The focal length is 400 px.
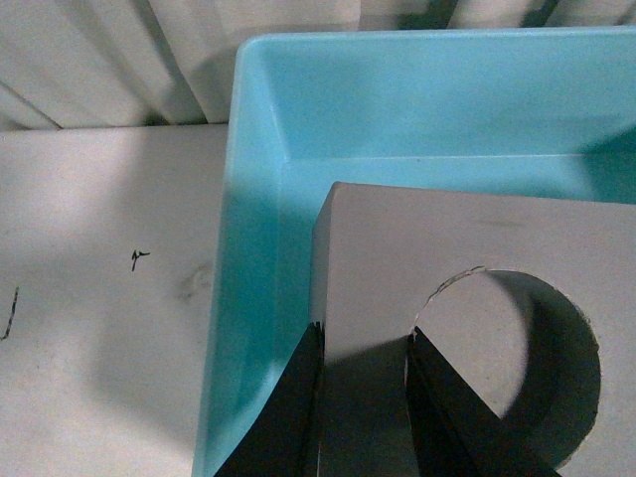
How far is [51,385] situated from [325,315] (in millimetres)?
230

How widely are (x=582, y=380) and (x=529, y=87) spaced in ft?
0.63

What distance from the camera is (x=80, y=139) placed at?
314 millimetres

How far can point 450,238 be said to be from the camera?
99 millimetres

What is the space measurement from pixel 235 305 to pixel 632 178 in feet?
0.97

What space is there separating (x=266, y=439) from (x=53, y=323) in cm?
25.2

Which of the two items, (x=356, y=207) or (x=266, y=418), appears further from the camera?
(x=356, y=207)

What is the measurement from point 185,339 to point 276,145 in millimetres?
139

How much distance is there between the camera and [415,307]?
3.69 inches

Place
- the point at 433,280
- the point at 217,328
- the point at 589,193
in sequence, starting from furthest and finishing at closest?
the point at 589,193, the point at 217,328, the point at 433,280

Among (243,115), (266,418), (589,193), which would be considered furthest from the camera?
(589,193)

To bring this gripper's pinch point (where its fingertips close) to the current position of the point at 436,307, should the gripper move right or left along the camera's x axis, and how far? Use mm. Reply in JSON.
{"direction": "right", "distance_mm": 24}

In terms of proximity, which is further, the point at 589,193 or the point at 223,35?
the point at 589,193

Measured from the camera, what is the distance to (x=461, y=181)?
0.933 feet

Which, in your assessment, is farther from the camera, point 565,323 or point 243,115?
point 243,115

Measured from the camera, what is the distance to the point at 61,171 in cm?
30.2

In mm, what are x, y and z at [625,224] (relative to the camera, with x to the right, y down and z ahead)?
(83, -5, 106)

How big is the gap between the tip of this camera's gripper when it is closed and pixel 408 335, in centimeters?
1.6

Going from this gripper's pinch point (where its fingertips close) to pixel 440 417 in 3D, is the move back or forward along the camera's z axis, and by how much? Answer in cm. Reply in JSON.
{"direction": "back", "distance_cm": 2.9}

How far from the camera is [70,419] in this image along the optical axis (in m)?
0.23

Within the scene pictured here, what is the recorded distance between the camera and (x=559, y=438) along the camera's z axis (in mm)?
98

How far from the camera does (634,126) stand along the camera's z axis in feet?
0.87

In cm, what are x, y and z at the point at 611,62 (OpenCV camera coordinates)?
(16.3, -10.1, 21.8)

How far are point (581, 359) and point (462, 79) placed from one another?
0.583 feet

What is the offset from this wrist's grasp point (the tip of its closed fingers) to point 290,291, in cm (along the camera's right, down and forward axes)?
(-2.6, 0.9, 15.3)

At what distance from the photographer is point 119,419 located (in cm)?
23.1

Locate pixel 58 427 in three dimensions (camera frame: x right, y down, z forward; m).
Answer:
(-0.152, 0.107, 0.230)
